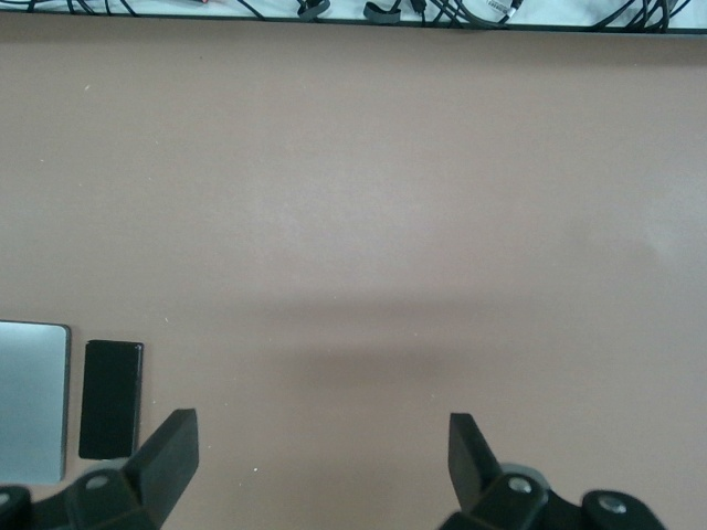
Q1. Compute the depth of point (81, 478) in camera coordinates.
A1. 4.2 inches or so.

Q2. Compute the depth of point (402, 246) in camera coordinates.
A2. 22.3 inches or so.

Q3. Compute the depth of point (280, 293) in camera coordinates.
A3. 22.3 inches or so.

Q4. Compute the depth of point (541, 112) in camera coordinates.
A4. 22.3 inches or so.

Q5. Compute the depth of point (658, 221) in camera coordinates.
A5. 22.6 inches or so.

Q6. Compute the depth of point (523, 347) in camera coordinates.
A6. 22.6 inches or so.

